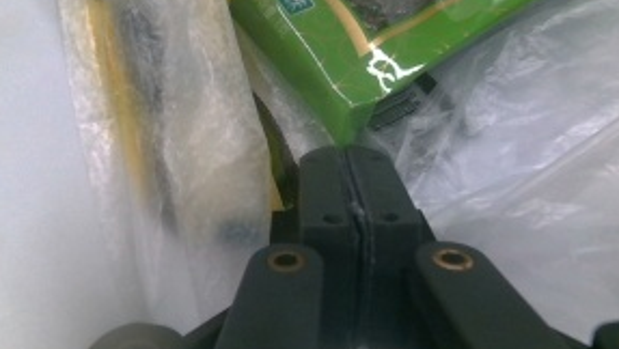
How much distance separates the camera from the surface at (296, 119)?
The surface at (296, 119) lies at roughly 9.9 cm from the camera.
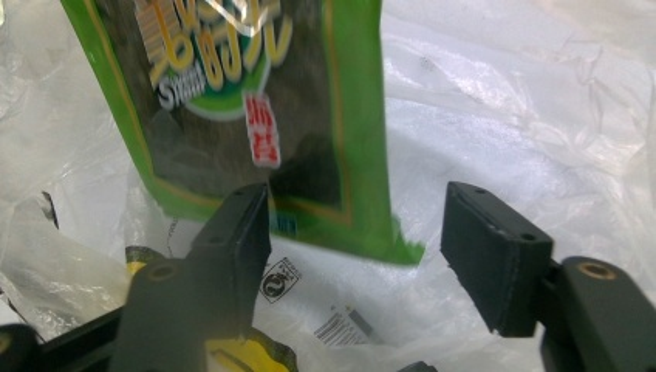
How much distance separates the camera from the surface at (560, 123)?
The surface at (560, 123) lies at roughly 18.7 cm from the camera.
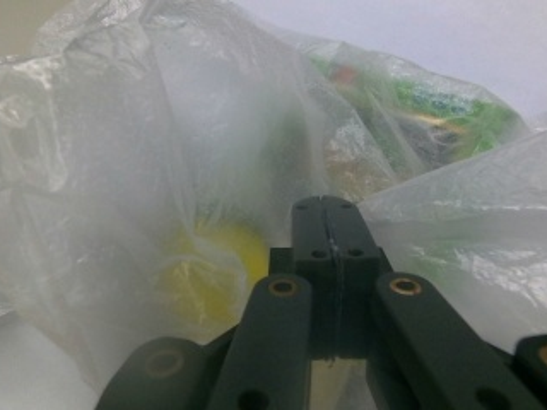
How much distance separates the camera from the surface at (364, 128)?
The surface at (364, 128) lies at roughly 17.4 cm from the camera.
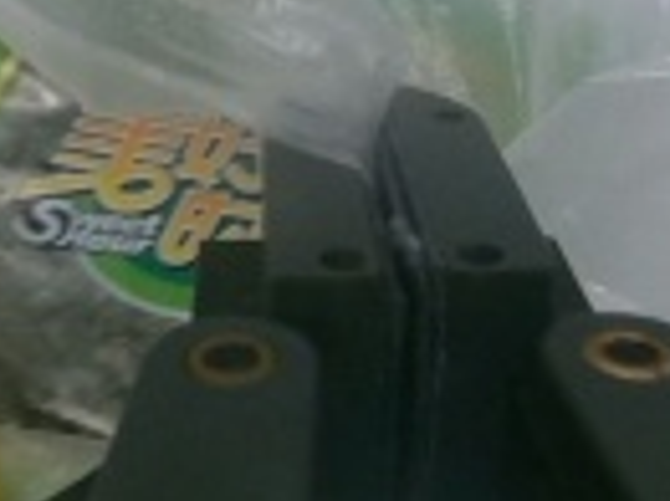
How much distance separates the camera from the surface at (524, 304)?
The surface at (524, 304) lies at roughly 7.9 cm from the camera.
